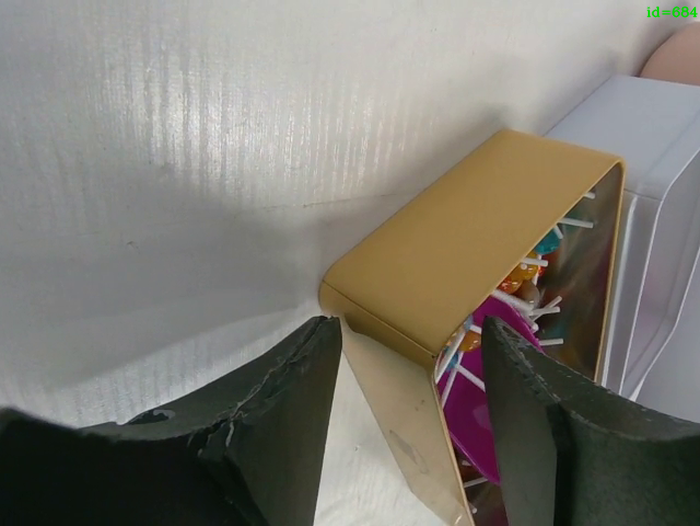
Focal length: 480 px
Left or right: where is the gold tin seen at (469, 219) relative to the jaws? right
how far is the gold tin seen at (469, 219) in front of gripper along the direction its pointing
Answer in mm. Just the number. 31
